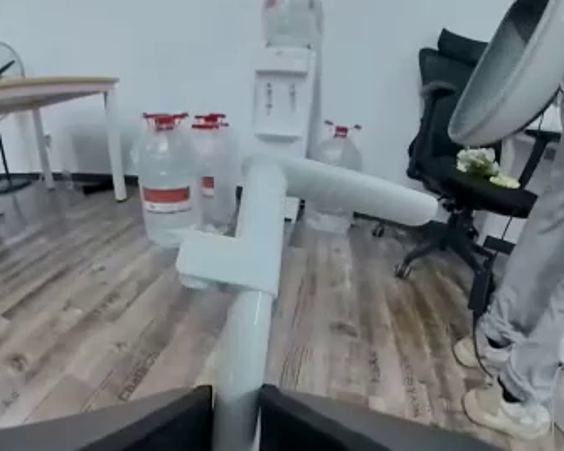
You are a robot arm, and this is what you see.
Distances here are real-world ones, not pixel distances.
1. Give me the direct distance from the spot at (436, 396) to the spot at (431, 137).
1.086 meters.
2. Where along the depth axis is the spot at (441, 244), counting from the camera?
1.124 meters.
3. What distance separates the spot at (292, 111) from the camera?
1.184 meters.
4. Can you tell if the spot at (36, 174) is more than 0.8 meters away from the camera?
Yes.
